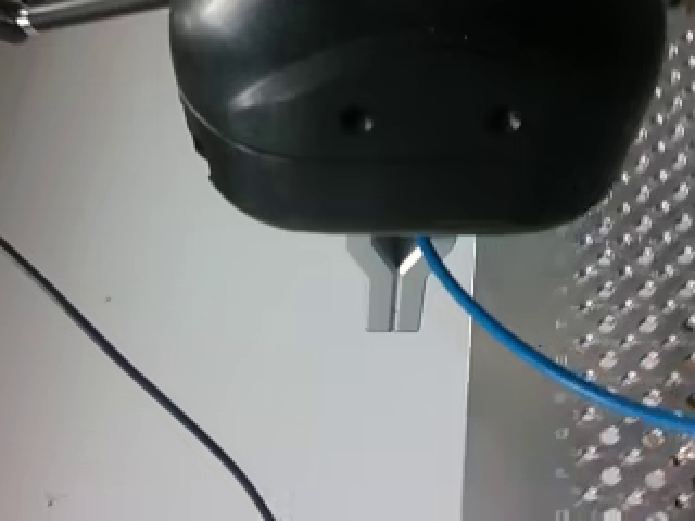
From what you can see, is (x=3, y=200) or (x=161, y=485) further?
(x=3, y=200)

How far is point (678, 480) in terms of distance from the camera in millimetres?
312

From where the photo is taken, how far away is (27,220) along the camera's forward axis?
0.556m

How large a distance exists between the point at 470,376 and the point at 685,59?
235mm

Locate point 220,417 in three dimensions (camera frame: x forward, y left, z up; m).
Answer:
(0.413, 0.080, -0.099)

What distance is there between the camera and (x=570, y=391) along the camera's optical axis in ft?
1.135

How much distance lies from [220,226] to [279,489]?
19.9cm

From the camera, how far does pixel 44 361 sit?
48.1 cm

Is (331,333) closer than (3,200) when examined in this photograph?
Yes

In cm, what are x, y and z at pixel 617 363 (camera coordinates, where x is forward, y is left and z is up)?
(34.4, -14.1, -5.4)

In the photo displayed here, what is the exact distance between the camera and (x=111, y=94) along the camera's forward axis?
60.1cm

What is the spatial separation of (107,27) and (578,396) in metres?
0.548

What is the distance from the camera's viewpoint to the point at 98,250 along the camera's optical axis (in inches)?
20.33

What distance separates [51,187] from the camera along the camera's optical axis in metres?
0.569

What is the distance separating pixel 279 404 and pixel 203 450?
0.184 feet

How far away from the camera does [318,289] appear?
43.3 centimetres

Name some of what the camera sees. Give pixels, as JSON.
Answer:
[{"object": "blue cable", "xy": [554, 376]}]

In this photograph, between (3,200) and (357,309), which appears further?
(3,200)
